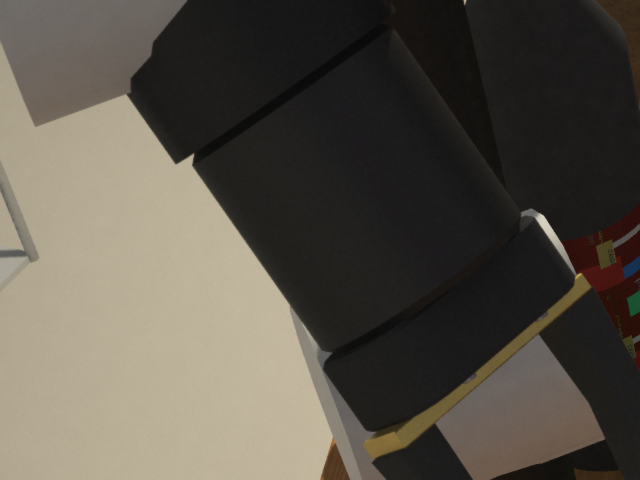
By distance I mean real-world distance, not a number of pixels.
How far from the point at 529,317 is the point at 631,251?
1.436ft

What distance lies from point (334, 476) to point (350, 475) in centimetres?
20.4

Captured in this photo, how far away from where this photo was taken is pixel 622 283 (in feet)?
3.76

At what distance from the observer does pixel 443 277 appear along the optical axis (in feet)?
2.25

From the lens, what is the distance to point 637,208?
3.714ft

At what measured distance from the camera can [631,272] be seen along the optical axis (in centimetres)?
114.6

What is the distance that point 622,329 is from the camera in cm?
116.1

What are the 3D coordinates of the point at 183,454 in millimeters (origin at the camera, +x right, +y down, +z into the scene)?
(-138, 216, 2381)

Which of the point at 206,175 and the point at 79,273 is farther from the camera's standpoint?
the point at 79,273

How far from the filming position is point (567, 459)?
1066 millimetres

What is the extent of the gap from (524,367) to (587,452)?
0.24 meters

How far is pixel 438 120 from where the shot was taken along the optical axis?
701 mm

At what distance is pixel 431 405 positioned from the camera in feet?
2.27

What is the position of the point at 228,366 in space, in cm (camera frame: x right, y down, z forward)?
(-9.6, 13.2, 247.1)

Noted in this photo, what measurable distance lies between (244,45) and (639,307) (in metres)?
0.52

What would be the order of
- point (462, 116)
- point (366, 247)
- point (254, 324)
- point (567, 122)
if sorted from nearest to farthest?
point (366, 247) < point (462, 116) < point (567, 122) < point (254, 324)

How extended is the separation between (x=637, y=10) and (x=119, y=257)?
1523 mm

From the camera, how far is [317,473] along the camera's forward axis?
7.586 feet

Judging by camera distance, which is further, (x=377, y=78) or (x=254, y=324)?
(x=254, y=324)

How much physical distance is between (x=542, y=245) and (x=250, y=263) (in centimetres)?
188.4

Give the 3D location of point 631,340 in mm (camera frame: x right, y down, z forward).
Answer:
(154, 50, 1167)

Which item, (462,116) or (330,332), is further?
(462,116)

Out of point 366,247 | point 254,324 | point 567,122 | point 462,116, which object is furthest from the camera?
point 254,324
